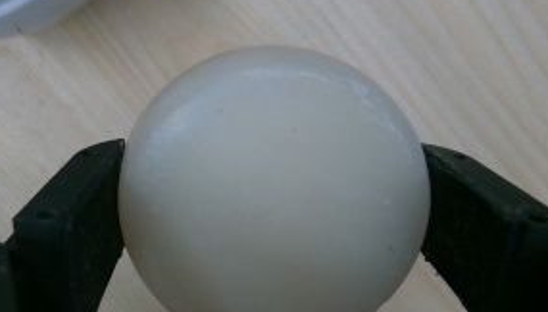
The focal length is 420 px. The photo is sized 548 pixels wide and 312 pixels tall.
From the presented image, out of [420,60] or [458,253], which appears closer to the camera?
[458,253]

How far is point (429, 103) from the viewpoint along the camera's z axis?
202 millimetres

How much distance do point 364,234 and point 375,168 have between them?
0.042ft

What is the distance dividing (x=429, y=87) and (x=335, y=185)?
5.50 inches

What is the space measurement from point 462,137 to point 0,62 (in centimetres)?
21.2

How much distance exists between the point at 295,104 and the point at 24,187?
0.496 ft

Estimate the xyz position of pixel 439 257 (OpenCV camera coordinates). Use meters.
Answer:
(0.035, 0.021, 0.093)

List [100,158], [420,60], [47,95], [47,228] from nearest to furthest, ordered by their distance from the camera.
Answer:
[47,228], [100,158], [47,95], [420,60]

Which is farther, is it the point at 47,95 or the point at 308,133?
the point at 47,95

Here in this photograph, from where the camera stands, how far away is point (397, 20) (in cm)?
19.4

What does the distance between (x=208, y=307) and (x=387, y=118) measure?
52 mm

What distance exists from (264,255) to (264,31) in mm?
126

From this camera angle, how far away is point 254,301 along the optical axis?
3.30 inches

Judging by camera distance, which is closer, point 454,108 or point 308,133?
point 308,133

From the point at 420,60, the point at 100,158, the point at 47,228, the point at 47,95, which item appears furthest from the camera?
the point at 420,60

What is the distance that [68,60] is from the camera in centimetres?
17.0

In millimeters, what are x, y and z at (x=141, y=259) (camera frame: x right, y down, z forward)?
(-28, 21, 85)

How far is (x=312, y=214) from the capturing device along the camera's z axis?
3.18 inches

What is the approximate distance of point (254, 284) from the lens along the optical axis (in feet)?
0.27

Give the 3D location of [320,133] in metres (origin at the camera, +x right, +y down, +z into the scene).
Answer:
(0.008, -0.004, 0.080)

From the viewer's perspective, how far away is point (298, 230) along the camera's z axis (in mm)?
81

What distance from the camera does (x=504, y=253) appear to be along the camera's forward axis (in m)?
0.07

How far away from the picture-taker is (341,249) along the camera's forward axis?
8.3 centimetres
